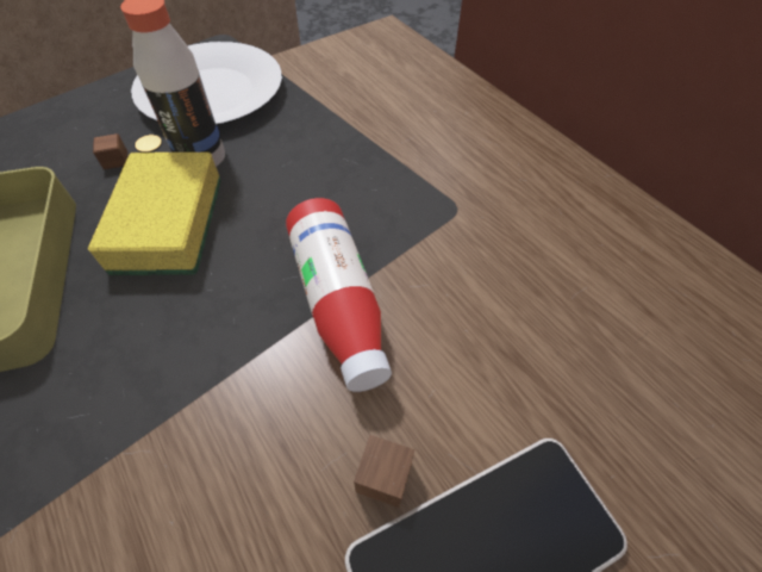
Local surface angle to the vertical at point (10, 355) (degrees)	0
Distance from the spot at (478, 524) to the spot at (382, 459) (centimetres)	6.5
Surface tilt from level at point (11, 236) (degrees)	0
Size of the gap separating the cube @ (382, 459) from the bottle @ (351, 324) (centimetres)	3.5
